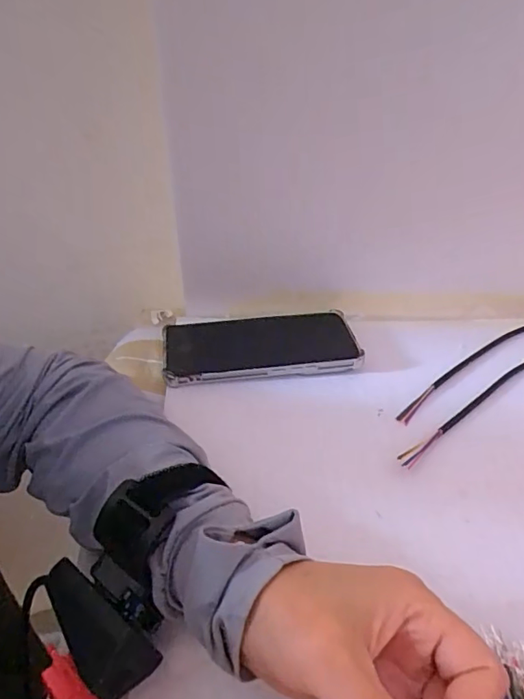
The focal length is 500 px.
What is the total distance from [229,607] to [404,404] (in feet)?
0.770

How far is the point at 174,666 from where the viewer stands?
247 millimetres

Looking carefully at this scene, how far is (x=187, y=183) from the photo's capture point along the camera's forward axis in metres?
0.402

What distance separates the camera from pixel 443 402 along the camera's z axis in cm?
38.8

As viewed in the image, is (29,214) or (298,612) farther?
(29,214)

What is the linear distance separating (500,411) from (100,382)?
29.5 centimetres

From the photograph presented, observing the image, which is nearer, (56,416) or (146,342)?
(56,416)

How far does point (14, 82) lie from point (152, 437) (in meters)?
0.257

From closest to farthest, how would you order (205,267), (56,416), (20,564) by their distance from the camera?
(56,416) → (205,267) → (20,564)

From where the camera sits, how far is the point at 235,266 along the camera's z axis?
1.584 ft

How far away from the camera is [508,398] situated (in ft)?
1.295

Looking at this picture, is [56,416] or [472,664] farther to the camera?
[56,416]

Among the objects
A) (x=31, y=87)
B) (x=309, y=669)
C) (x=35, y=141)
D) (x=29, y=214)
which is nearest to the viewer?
(x=309, y=669)

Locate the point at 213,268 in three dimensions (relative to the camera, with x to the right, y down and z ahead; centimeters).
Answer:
(-4.7, -7.9, 49.0)

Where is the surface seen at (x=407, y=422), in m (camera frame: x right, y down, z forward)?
(0.109, 0.055, 0.376)

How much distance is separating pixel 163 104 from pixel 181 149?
44 millimetres

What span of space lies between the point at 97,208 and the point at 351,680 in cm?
39.8

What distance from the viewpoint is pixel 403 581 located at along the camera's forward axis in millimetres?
201

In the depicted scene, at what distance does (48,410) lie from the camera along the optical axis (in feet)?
1.025

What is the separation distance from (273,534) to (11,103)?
33.9 cm

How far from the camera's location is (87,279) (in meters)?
0.500

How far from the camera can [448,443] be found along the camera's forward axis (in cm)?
36.1

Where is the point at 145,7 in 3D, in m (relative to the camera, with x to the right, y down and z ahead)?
(-0.057, -0.168, 0.247)
